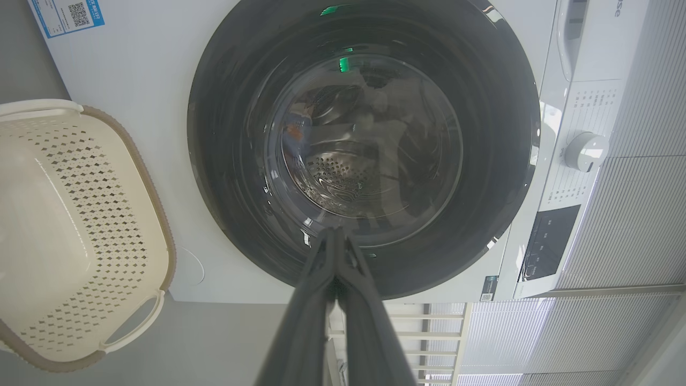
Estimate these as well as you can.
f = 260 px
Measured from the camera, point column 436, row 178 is 38 centimetres away.
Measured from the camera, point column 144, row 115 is 37 centimetres away.
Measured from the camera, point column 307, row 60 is 32 centimetres away.
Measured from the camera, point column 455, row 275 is 40 centimetres away.
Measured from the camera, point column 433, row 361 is 168 centimetres away.
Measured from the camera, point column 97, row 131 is 32 centimetres away.
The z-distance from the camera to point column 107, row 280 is 38 centimetres.
